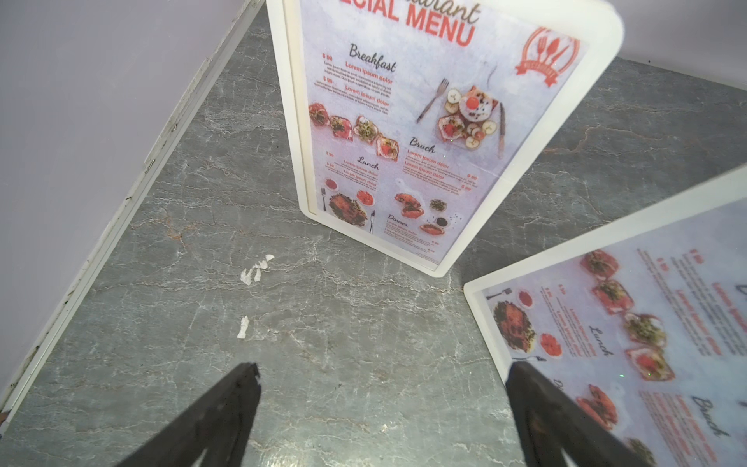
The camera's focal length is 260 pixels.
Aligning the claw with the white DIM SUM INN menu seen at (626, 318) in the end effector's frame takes 145 mm to the right and 23 mm down.
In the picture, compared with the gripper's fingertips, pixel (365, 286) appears higher.
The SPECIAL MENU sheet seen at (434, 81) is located 135 mm from the end effector's fingertips.
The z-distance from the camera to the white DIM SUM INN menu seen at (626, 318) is 152 mm.
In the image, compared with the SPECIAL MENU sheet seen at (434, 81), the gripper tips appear lower.
